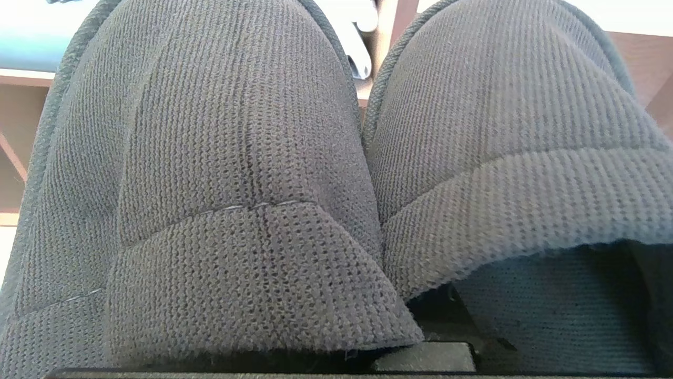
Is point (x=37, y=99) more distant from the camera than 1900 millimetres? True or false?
False

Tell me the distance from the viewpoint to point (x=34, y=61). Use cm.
64.8 centimetres or so.

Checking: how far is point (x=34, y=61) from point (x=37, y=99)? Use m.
About 0.211 metres.

